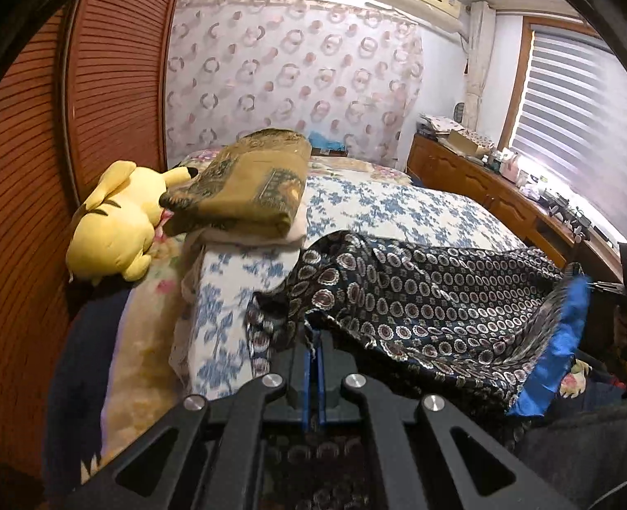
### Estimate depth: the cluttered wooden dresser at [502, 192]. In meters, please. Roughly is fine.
1.31

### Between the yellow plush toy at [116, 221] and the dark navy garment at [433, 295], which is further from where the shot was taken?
yellow plush toy

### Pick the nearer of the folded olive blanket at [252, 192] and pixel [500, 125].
folded olive blanket at [252, 192]

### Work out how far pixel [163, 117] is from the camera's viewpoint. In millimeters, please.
993

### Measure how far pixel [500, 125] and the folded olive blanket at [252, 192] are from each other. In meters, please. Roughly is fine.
2.38

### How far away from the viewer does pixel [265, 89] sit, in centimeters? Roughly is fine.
174

